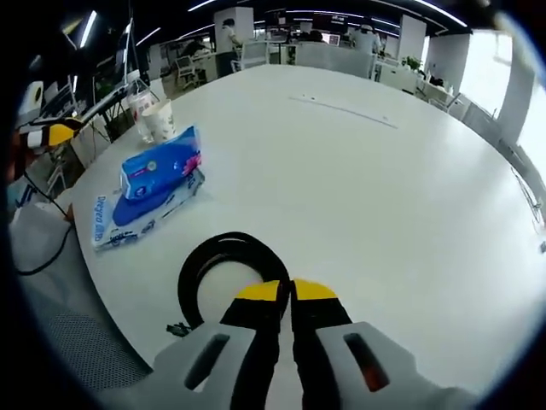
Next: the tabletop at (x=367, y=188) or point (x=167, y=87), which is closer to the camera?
The tabletop at (x=367, y=188)

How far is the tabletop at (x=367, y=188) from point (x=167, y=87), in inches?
198.1 inches

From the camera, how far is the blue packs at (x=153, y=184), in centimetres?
20.4 centimetres

